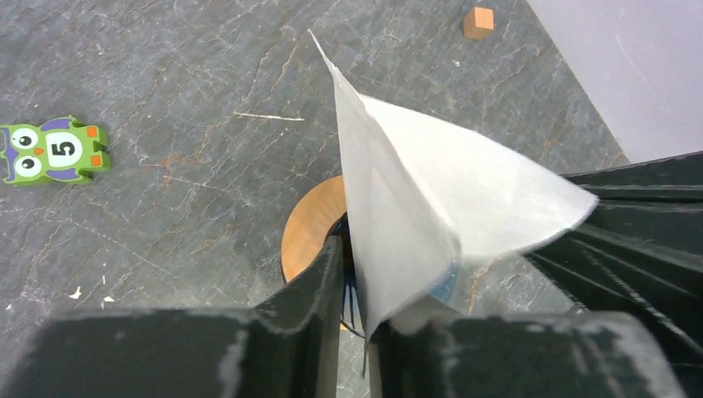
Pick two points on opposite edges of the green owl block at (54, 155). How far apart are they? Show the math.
Actual size ≈ 5.0 cm
Edges: (50, 121), (58, 180)
Size in the image = √((58 - 50)² + (180 - 121)²) = 60 px
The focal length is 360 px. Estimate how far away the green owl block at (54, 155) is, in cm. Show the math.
Depth = focal length · actual size / size in the image = 360 · 5.0 / 60 = 30.0 cm
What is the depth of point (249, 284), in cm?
34.1
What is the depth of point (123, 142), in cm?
32.3
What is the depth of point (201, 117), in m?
0.344
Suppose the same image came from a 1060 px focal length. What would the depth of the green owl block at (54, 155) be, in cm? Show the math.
Depth = focal length · actual size / size in the image = 1060 · 5.0 / 60 = 88.3 cm
